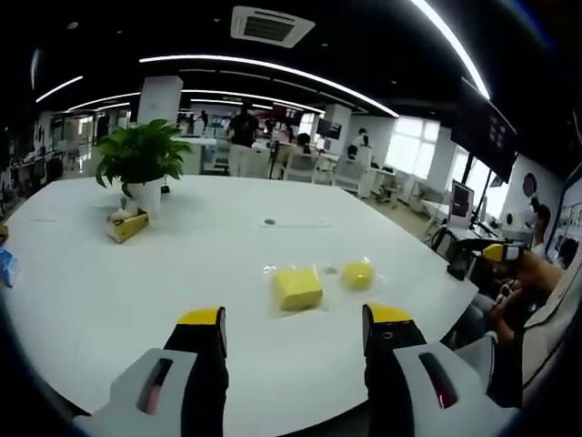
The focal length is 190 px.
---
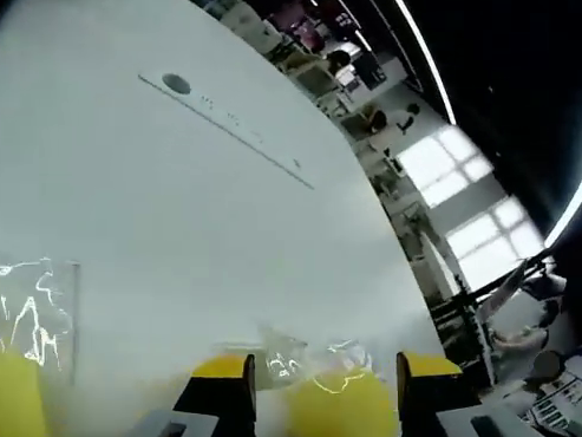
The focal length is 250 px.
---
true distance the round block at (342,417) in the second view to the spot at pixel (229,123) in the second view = 0.311 metres
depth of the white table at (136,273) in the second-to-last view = 0.313 metres
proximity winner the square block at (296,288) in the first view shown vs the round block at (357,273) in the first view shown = the square block
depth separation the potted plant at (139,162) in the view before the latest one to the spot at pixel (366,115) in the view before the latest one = 5.486 metres
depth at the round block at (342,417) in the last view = 0.111 metres
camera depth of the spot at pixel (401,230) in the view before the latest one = 0.871 metres
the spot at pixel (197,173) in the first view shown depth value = 2.854 metres
